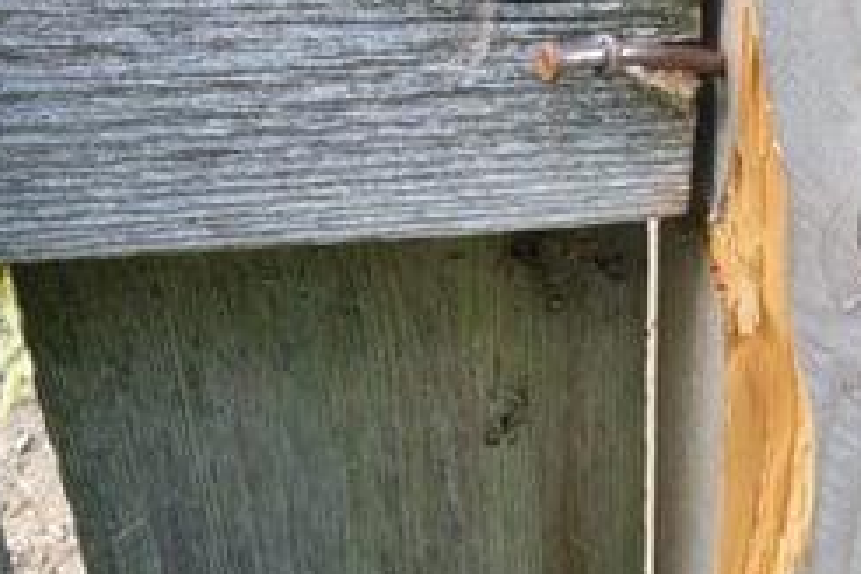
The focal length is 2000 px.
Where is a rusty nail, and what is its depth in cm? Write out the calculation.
Location: (624, 57)
Endpoints: (533, 57), (719, 57)
Size in pixels = 719 - 533 = 186 px
Real size ≈ 3.0 cm
Depth = focal length · real size / size in pixels = 2000 · 3.0 / 186 = 32.3 cm
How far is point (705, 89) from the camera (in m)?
0.334
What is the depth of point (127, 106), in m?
0.314
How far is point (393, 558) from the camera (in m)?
0.408
